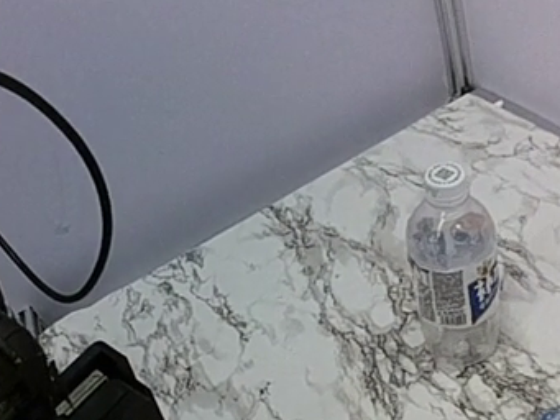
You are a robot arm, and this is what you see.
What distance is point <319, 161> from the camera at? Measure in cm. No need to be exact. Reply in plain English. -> The z-distance from the camera to point <319, 161> is 82 centimetres.
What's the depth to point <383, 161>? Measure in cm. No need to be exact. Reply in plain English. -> The distance from the camera to point <383, 161> is 75 centimetres.
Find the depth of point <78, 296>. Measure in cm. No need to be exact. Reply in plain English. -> The distance between the camera and point <78, 296> comes out to 71 centimetres.
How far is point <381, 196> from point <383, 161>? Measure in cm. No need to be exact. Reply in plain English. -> In the real scene, point <381, 196> and point <383, 161> are separated by 7 centimetres, point to point.
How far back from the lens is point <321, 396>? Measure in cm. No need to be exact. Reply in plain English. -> Seen from the camera, point <321, 396> lies at a depth of 50 centimetres.
